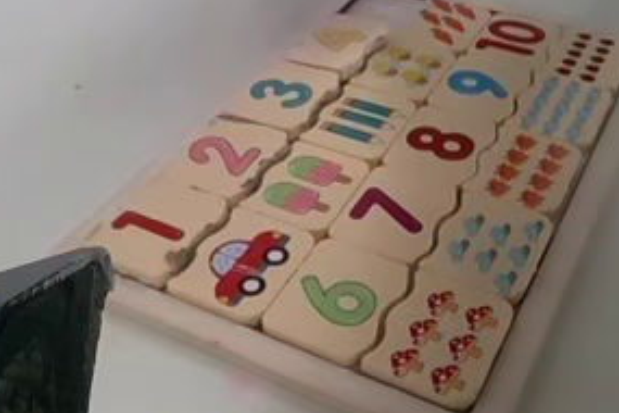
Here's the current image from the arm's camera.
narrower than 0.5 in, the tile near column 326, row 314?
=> No
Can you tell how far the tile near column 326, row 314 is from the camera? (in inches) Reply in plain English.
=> The camera is separated from the tile near column 326, row 314 by 8.6 in.
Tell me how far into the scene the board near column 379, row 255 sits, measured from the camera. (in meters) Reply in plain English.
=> The estimated depth of the board near column 379, row 255 from the camera is 0.233 m.
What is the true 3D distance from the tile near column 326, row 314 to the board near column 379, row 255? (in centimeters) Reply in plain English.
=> The 3D distance between the tile near column 326, row 314 and the board near column 379, row 255 comes to 2.5 cm.
